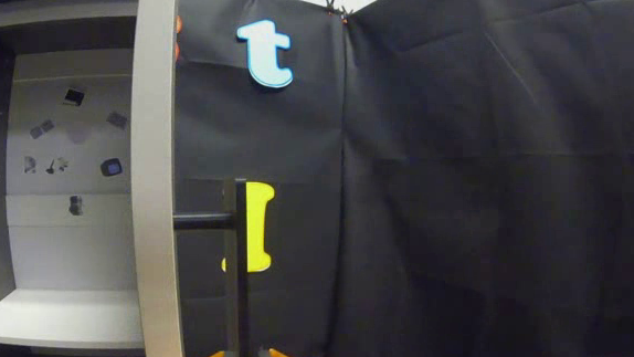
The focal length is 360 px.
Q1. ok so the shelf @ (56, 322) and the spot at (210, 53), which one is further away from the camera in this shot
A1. the spot at (210, 53)

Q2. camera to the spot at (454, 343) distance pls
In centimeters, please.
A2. Its depth is about 87 centimeters.

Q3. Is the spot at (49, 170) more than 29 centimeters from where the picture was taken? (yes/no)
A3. Yes.

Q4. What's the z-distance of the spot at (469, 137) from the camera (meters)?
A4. I'd estimate 0.90 meters.

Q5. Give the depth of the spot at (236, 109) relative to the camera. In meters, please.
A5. 1.12 meters.

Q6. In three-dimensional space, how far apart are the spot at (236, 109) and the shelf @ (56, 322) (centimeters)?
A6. About 88 centimeters.

